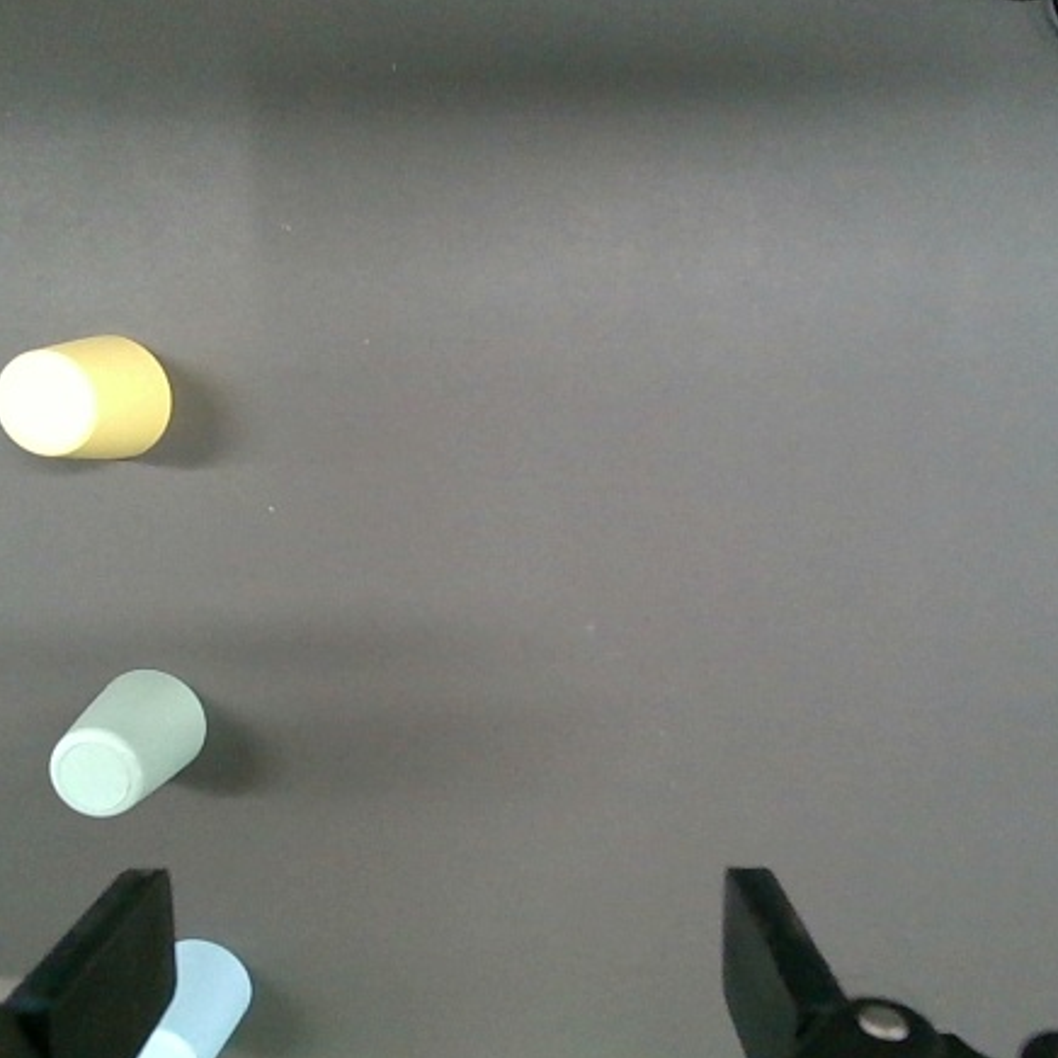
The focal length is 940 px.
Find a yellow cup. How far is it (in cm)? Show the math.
Position in the image: (93, 396)
Edges: (83, 340), (83, 457)
Span in pixels = 457 - 340 = 117 px
Physical span ≈ 6.6 cm
Distance from the camera = focal length * physical span / span in pixels = 940 * 6.6 / 117 = 53.0 cm
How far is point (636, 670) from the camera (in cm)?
61.1
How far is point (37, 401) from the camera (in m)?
0.501
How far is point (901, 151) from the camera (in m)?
0.535
